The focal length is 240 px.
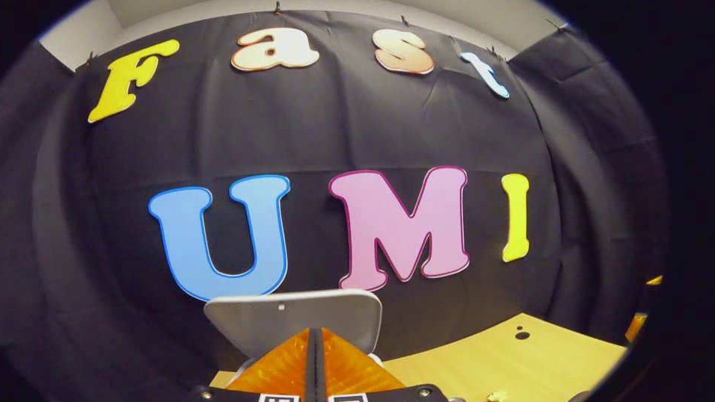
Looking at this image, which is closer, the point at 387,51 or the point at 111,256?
the point at 111,256

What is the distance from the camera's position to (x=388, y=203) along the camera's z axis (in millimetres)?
543

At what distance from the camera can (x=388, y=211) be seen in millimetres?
542

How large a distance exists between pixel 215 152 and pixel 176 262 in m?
0.305

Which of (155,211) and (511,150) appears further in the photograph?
(511,150)

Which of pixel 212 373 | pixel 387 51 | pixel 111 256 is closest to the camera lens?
pixel 111 256

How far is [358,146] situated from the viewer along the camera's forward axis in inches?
21.33

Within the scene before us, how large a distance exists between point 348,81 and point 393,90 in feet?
0.397

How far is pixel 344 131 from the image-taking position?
0.538m

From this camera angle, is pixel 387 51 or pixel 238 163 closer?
pixel 238 163

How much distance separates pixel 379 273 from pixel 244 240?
31.9 centimetres

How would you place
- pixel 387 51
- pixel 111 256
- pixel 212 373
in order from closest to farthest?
1. pixel 111 256
2. pixel 212 373
3. pixel 387 51

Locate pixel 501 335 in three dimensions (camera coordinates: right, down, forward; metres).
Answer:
(0.545, 0.499, 0.604)

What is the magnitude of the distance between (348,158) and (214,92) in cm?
40.0

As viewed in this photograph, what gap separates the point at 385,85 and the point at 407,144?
0.200 metres

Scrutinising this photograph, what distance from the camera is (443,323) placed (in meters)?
0.584

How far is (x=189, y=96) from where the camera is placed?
1.494 ft

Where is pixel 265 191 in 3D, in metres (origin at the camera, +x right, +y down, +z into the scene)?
(-0.195, -0.026, 0.481)

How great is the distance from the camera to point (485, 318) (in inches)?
24.55

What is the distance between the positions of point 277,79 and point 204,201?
1.275 ft

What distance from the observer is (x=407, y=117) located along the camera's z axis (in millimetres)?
578

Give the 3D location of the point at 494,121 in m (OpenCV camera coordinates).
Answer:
(0.460, -0.304, 0.653)

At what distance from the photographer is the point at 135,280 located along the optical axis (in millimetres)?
376
